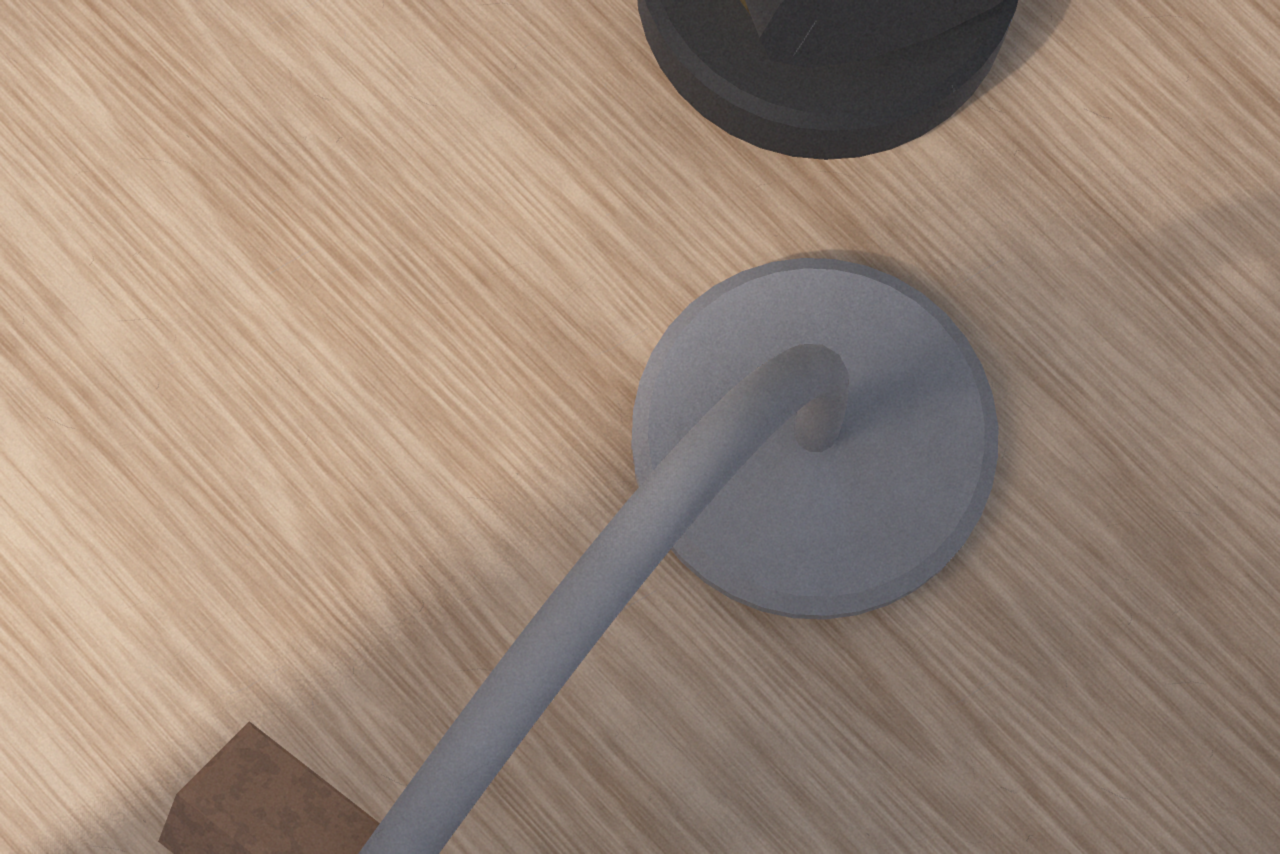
Operator: How far is point [873, 493] away from point [365, 360]?
A) 5cm
B) 9cm
C) 32cm
D) 17cm
Robot: D
Operator: How far into the scene is point [645, 255], counting from the camera?
A) 78cm
B) 27cm
C) 132cm
D) 46cm
Robot: A
Operator: Point [655, 515] or point [365, 360]: which one is farther away from the camera?
A) point [655, 515]
B) point [365, 360]
Robot: B
Operator: I'm wondering how far point [752, 474] is from point [858, 653].
A) 3cm
B) 6cm
C) 4cm
D) 10cm
Robot: B
Operator: Let me know the depth of point [671, 45].
A) 44cm
B) 76cm
Robot: B
Operator: camera to point [752, 474] distance pls
A) 36cm
B) 75cm
Robot: B
Operator: What distance is point [858, 653] from the camera at?
A) 231cm
B) 75cm
C) 406cm
D) 132cm
Robot: B
